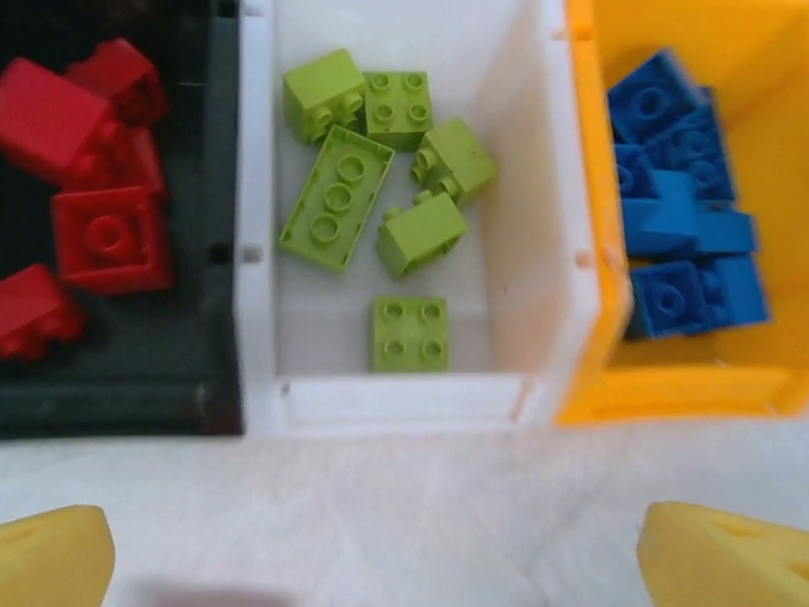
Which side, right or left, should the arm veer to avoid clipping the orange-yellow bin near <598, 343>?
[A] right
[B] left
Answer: B
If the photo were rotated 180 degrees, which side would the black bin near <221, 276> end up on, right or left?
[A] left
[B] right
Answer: B
